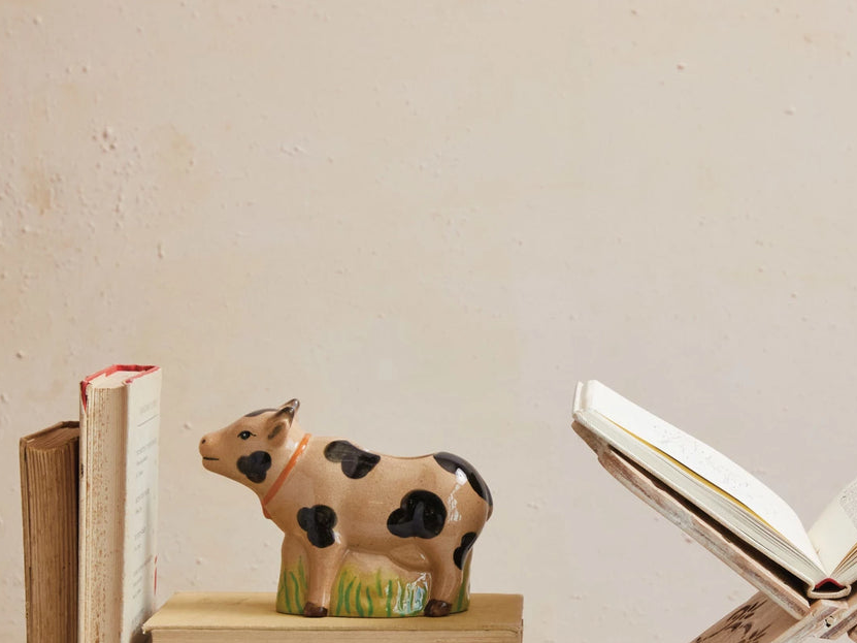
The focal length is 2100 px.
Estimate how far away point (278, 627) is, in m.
1.12
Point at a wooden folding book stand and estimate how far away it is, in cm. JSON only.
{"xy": [798, 623], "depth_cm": 106.3}
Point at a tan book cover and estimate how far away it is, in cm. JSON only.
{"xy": [112, 552], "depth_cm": 111.7}
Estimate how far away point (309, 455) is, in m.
1.15
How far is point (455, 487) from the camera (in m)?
1.15
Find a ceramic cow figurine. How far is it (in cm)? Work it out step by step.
Position in the image: (355, 517)
Endpoints: (202, 438), (467, 574)
Span in the image = sqrt((467 - 202)^2 + (574 - 438)^2) = 298 px
Real span ≈ 16.3 cm
Distance from the camera = focal length * real span / span in the image = 2100 * 16.3 / 298 = 114.9 cm
